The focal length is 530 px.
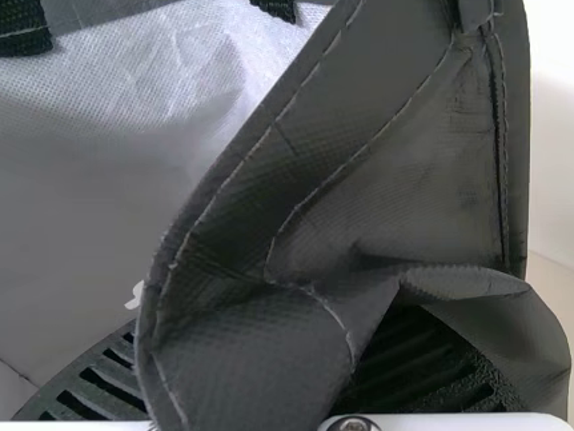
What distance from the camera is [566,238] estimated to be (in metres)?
0.384

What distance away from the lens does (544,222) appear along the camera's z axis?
1.285 feet

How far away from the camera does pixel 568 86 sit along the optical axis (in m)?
0.288

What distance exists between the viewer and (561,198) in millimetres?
358

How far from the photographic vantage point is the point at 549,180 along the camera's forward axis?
0.355 metres
